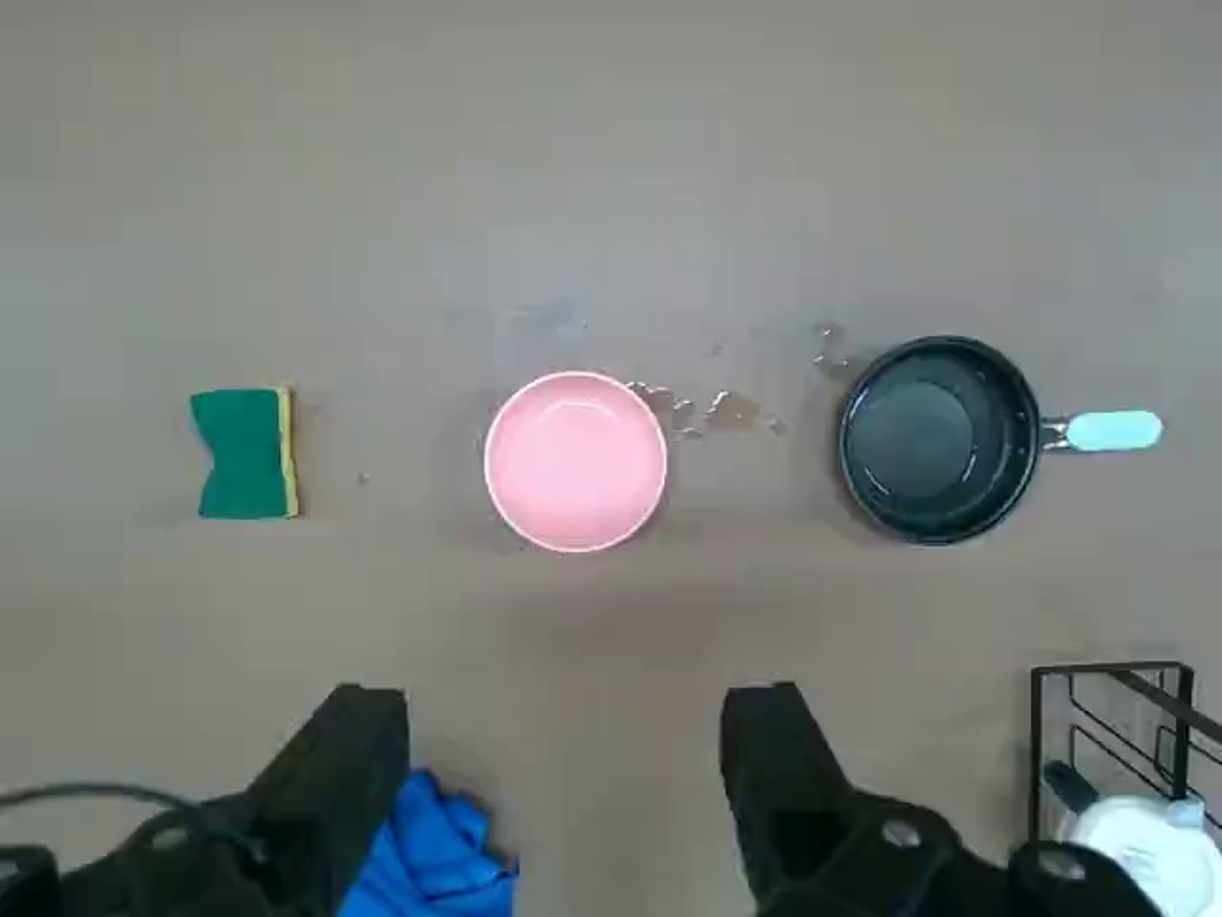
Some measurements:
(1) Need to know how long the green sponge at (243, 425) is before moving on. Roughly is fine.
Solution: About 10 centimeters, I think.
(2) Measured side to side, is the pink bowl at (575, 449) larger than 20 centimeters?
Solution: No.
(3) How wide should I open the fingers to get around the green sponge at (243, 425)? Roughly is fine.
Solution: 6 centimeters
